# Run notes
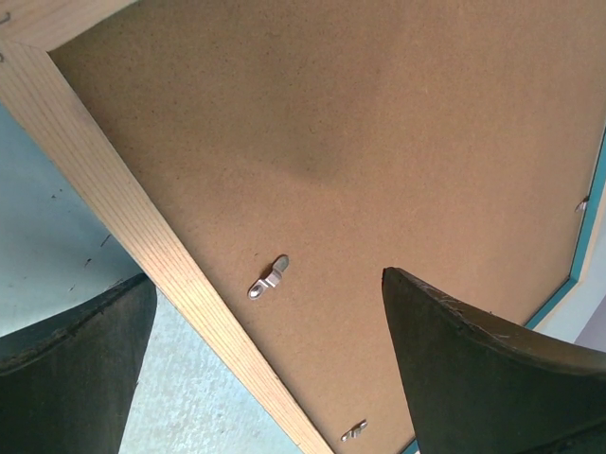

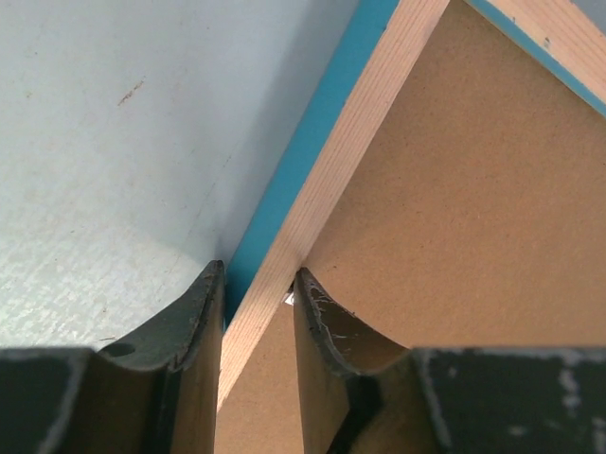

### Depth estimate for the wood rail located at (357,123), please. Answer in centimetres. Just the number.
12.3

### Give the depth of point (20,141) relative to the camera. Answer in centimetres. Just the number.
10.2

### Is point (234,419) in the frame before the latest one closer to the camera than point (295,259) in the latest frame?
no

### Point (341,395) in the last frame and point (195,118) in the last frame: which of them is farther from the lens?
point (195,118) in the last frame

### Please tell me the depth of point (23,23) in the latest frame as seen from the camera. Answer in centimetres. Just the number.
9.1

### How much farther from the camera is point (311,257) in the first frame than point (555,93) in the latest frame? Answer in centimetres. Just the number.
3.3

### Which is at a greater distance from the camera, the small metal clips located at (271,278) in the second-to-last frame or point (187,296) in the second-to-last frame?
small metal clips located at (271,278) in the second-to-last frame

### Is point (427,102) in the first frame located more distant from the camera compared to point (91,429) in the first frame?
yes

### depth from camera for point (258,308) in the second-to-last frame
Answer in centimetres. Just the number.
18.5

